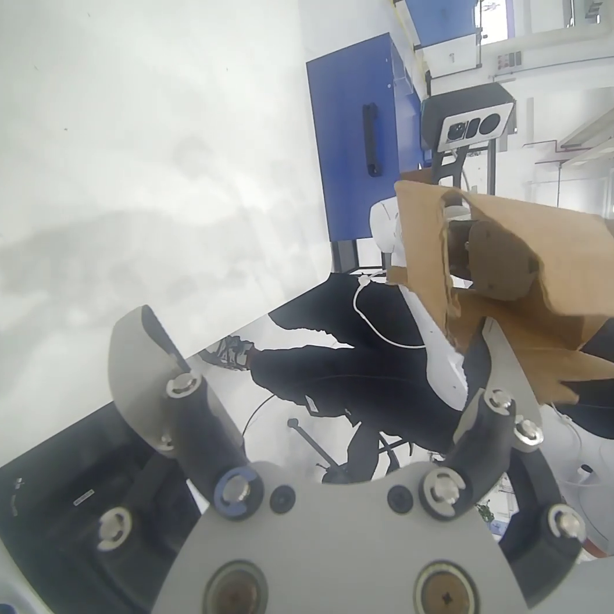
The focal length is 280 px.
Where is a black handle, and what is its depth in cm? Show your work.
Position in the image: (368, 109)
Edges: (369, 103), (375, 176)
Apparent size = √((375 - 369)² + (176 - 103)²) = 73 px
Real size ≈ 14.5 cm
Distance = focal length × real size / apparent size = 280 × 14.5 / 73 = 55.6 cm
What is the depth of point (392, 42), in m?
0.548
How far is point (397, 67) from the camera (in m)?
0.590
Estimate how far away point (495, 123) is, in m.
0.224
